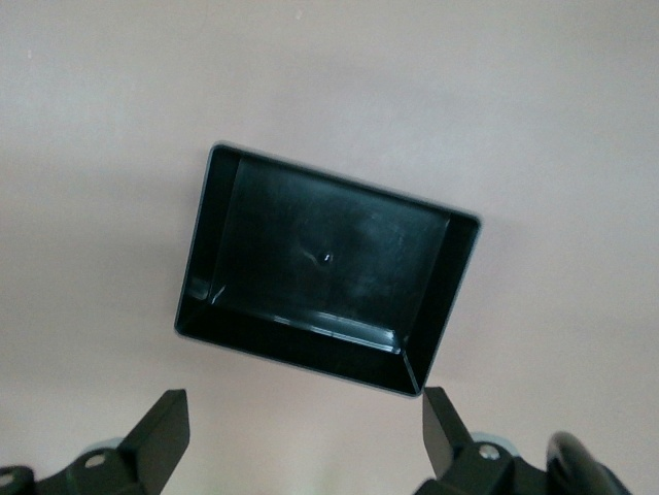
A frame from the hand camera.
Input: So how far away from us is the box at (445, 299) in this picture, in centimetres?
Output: 50.3 cm.
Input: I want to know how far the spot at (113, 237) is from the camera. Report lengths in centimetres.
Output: 57.4 cm.
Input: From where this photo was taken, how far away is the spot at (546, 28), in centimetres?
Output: 49.8 cm.
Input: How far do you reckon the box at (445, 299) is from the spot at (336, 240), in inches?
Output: 6.6 in.
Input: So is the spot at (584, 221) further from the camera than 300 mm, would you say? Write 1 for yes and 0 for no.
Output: 1
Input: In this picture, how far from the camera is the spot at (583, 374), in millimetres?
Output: 593 mm.
